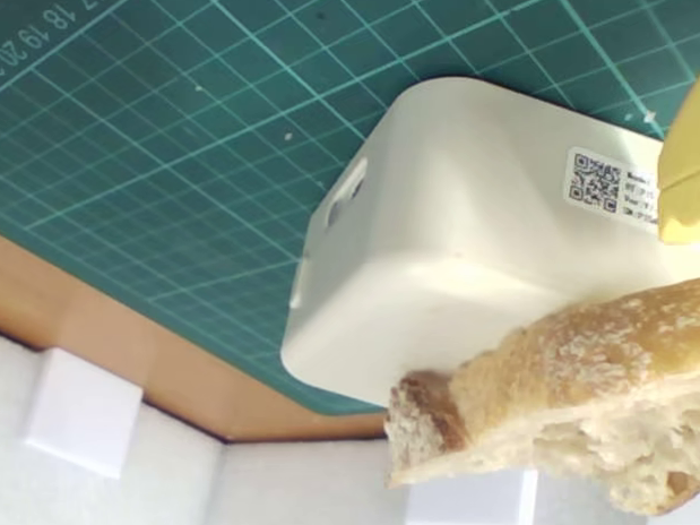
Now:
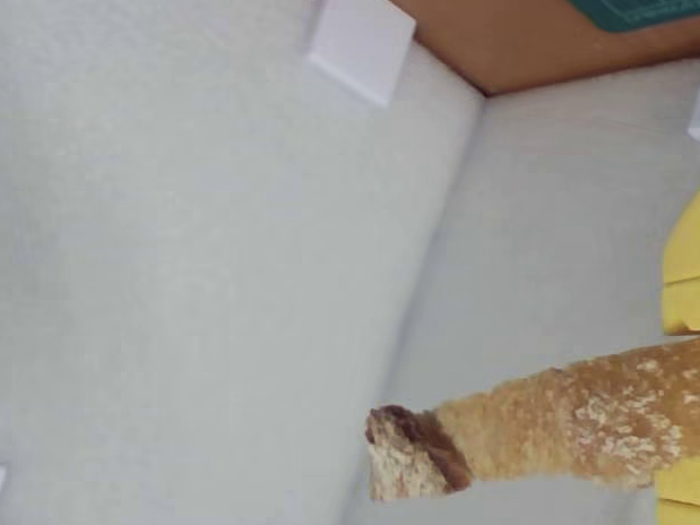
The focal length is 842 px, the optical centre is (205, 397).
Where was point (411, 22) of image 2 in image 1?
[137, 390]
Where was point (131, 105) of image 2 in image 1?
out of view
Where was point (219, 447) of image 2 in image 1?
out of view
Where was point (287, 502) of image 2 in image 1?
out of view
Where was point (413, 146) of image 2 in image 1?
[154, 505]
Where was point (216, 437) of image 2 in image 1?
out of view
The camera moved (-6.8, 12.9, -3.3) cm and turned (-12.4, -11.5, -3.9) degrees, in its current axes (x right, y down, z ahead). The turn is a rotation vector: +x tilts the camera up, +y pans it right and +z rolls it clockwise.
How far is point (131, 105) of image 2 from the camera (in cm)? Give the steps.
Same point in image 1: out of view, so can't triangulate
Depth by eye ≈ 49.8 cm
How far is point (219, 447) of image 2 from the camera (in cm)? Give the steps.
Same point in image 1: out of view, so can't triangulate
Depth by eye ≈ 57.5 cm
